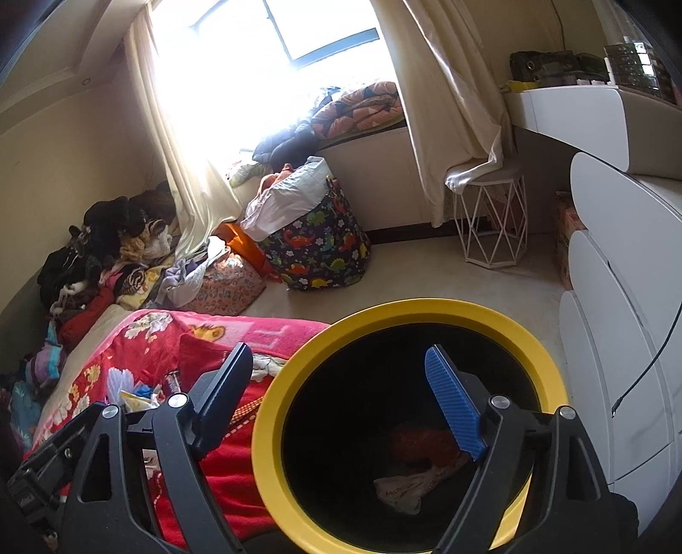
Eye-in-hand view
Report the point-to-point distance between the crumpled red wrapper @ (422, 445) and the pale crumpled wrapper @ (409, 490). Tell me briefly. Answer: Somewhere around 7.3 cm.
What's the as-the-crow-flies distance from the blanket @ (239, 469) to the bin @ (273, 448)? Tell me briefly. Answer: Straight line: 6.8 cm.
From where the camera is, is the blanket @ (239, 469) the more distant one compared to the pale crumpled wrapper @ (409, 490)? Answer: No.
